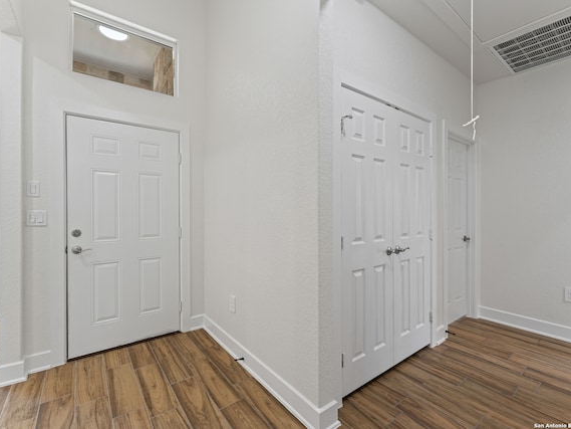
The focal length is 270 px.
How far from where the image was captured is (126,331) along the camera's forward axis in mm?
2500

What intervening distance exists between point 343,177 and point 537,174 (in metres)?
2.50

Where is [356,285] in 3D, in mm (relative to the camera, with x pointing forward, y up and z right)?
(1859, -497, 501)

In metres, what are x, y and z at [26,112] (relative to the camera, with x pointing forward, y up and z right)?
(2.10, 0.75, -1.90)

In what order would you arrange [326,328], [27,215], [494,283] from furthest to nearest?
1. [494,283]
2. [27,215]
3. [326,328]

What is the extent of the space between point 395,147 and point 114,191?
242cm

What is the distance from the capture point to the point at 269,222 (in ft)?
6.25

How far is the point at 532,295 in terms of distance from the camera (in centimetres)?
278

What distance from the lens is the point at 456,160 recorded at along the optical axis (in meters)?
2.98

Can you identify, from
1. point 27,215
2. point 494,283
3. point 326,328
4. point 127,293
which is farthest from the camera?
point 494,283

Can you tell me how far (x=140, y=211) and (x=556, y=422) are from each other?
3369mm

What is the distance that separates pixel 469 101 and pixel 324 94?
2506mm

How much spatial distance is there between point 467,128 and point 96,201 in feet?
12.6

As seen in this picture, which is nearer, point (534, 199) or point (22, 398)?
point (22, 398)

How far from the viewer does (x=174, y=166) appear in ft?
8.94

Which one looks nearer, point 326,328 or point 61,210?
point 326,328

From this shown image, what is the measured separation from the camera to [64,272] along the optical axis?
2.24 m

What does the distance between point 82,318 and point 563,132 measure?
4.77m

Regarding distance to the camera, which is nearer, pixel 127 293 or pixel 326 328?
pixel 326 328

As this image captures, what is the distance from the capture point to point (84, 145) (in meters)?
2.33

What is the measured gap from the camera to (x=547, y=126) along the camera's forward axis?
2.68 metres

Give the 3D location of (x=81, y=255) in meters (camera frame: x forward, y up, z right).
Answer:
(2.32, -0.34, -1.67)

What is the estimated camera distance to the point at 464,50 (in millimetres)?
2512
